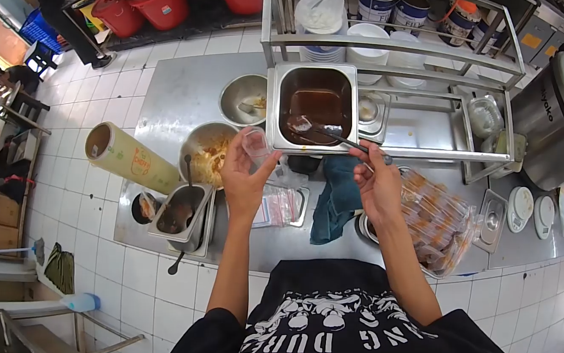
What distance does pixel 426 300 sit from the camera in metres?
0.362

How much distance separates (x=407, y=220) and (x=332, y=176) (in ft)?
0.761

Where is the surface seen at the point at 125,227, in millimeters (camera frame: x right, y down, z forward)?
(-509, 174, 728)

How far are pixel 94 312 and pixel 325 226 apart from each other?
202.2cm

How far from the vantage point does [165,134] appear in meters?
0.794

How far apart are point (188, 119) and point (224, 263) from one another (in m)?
0.552

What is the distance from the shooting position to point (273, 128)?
0.488 m

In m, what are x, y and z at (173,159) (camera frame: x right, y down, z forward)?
(-0.334, -0.051, 0.752)

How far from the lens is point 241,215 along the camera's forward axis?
408 mm

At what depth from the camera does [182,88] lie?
82.6 cm

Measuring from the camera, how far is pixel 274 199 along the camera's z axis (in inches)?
26.48

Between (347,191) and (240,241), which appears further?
(347,191)

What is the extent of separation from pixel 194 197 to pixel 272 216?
20.9cm

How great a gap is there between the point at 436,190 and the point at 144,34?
2.524 meters

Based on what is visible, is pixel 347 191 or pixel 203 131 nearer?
pixel 347 191

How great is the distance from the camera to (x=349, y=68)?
18.84 inches

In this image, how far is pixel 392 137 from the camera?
2.363 feet

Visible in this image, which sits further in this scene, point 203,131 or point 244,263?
point 203,131

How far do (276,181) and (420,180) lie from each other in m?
0.379

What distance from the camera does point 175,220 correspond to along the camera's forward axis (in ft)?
1.998

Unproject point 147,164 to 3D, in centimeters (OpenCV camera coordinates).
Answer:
(-33.0, -2.7, 58.2)

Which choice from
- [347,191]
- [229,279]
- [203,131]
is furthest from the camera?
[203,131]

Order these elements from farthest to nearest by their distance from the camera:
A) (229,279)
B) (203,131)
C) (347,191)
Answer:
(203,131) > (347,191) > (229,279)
